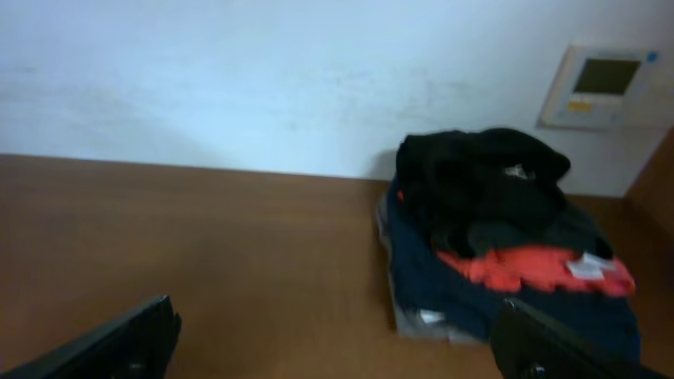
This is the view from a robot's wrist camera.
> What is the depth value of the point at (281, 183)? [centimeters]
62.4
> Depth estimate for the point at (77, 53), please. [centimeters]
55.1
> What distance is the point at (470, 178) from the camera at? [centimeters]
39.0
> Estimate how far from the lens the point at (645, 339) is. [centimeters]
39.7
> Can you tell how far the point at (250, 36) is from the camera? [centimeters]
52.0
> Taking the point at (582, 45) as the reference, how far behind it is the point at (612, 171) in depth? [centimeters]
12.2
